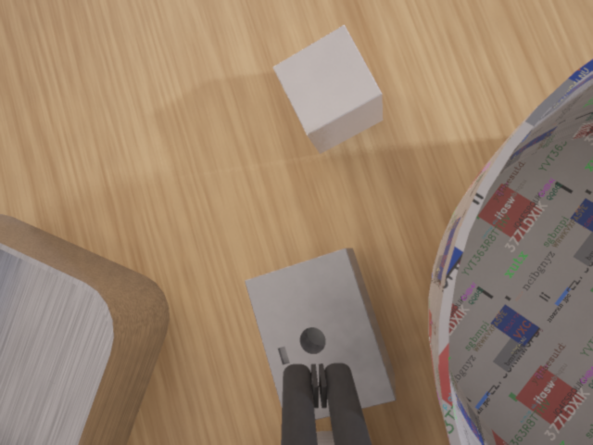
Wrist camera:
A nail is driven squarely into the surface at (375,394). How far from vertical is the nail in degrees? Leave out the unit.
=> 0
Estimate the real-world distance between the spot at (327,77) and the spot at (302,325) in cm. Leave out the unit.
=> 13.4
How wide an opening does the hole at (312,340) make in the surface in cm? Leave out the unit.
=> 1.4
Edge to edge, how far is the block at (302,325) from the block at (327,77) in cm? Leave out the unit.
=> 6.4
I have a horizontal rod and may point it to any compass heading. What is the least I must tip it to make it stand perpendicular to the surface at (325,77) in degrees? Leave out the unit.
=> 90
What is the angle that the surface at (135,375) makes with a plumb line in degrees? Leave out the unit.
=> 0
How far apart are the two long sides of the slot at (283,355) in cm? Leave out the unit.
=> 0.4
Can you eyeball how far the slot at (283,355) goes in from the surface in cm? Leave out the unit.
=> 0.3
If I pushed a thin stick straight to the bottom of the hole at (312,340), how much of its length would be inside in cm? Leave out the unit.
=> 2.0
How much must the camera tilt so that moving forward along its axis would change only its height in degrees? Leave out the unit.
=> 13
